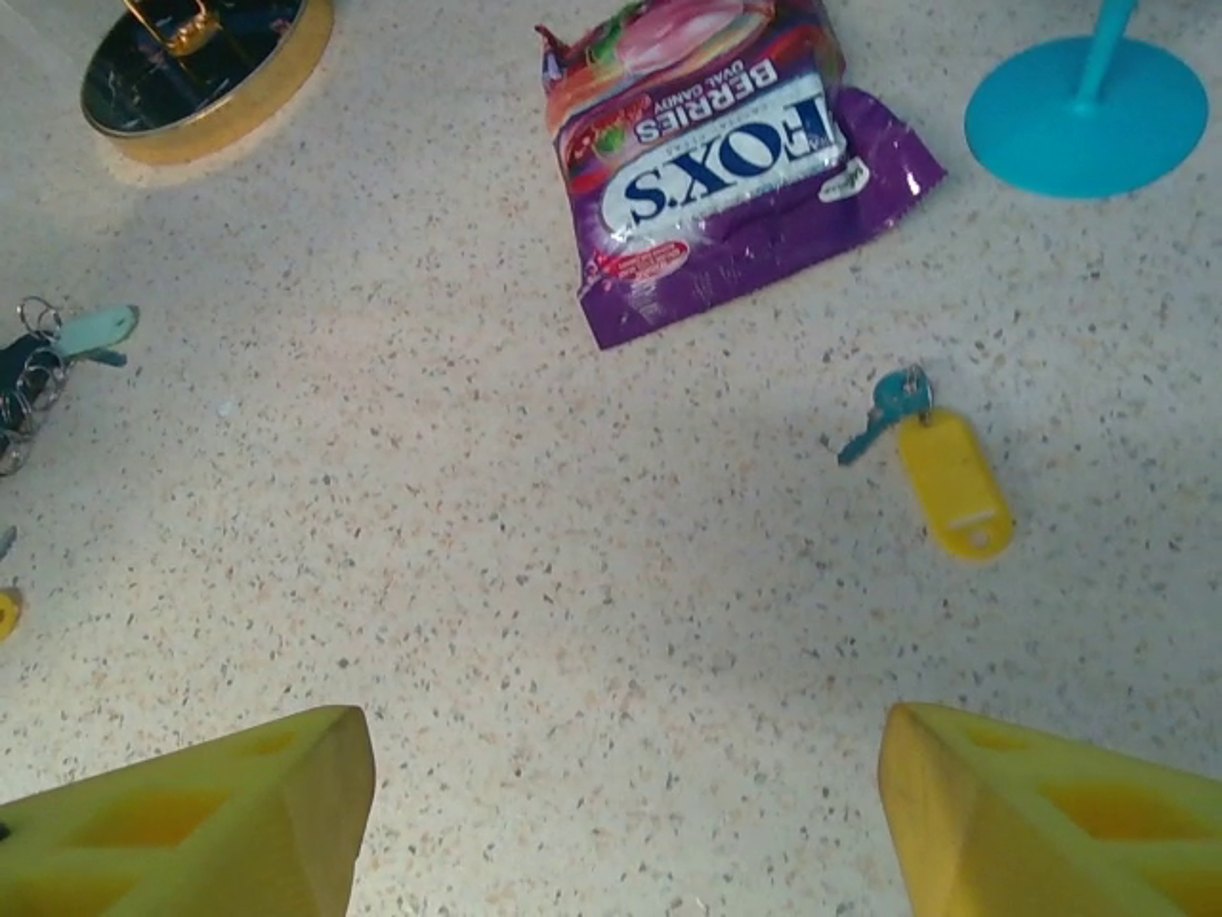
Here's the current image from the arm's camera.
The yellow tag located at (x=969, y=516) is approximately 0.02 m in width.
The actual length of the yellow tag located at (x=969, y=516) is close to 0.05 m.
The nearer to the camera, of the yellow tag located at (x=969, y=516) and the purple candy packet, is the yellow tag.
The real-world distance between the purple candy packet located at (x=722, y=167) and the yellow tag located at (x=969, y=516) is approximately 0.14 m.
